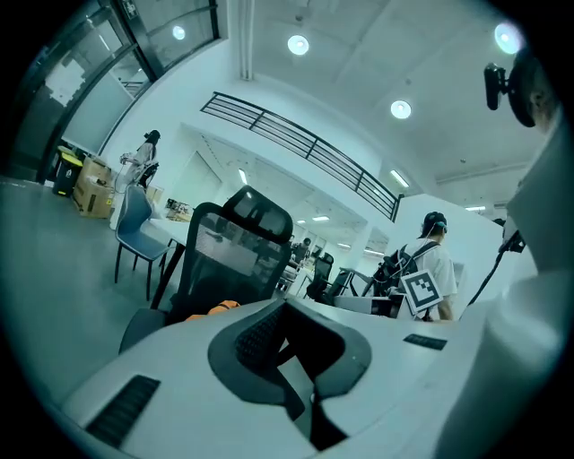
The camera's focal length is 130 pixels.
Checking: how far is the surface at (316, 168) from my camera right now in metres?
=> 2.82
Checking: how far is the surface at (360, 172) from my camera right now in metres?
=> 3.26
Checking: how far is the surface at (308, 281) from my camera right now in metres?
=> 3.36
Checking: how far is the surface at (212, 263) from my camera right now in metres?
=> 0.49
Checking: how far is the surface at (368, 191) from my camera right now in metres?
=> 3.42
